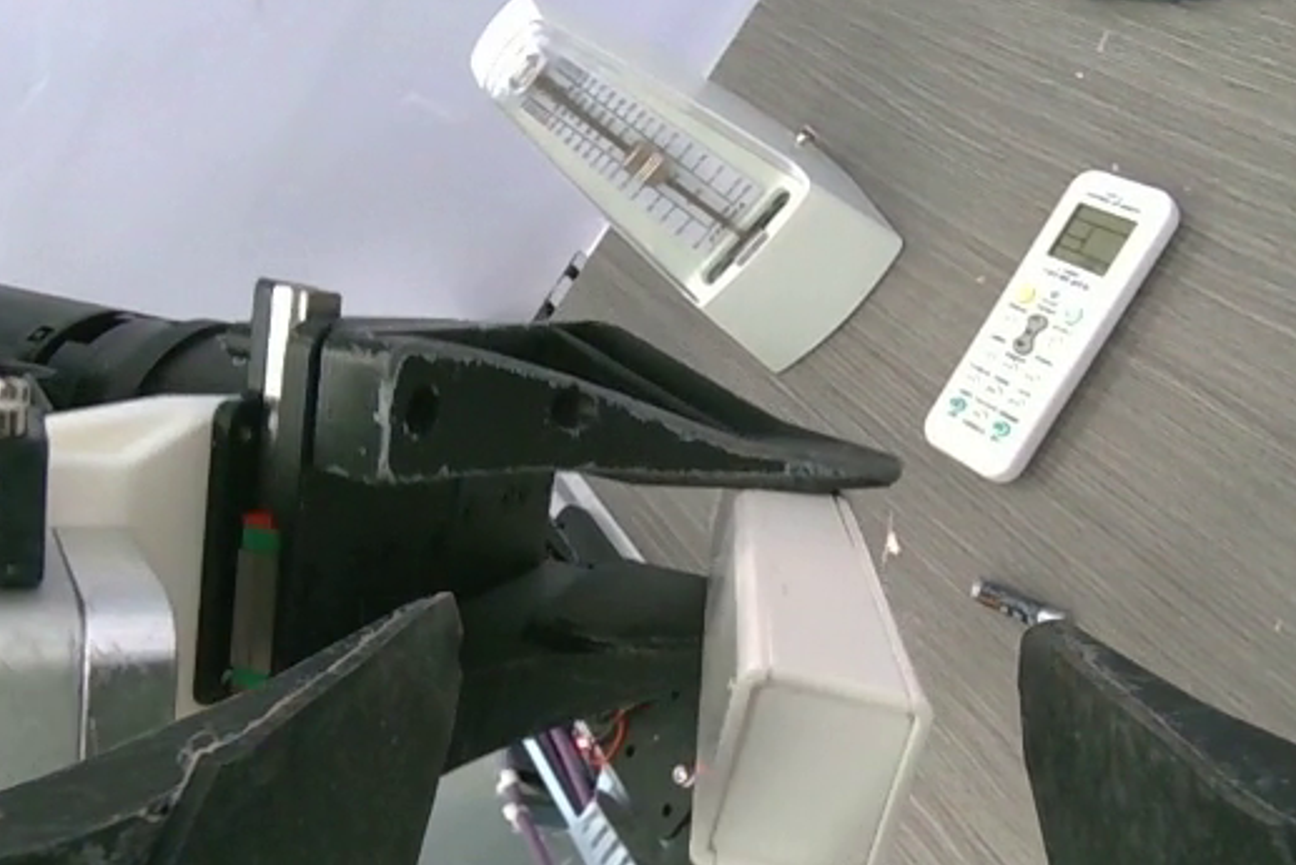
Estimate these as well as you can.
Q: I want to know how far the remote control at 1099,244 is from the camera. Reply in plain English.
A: The remote control at 1099,244 lies at roughly 17.1 in from the camera.
